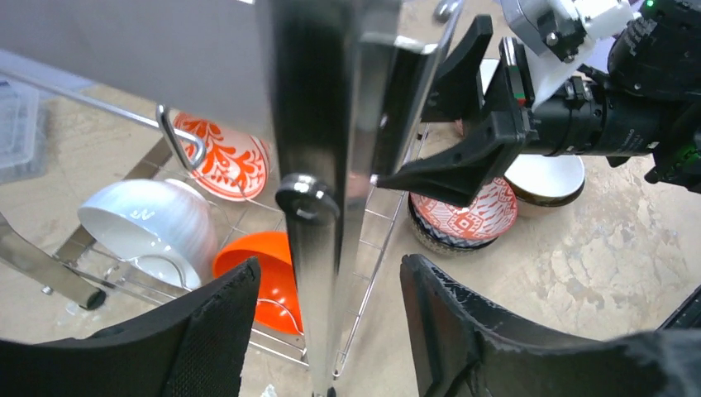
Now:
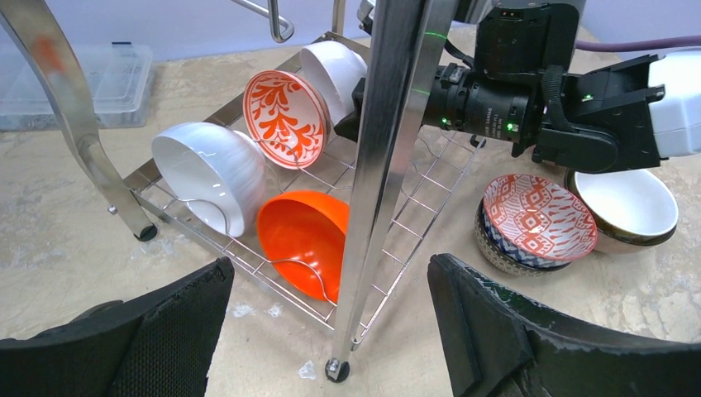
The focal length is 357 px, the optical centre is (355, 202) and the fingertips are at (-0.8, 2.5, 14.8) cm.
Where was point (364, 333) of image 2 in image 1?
[343, 359]
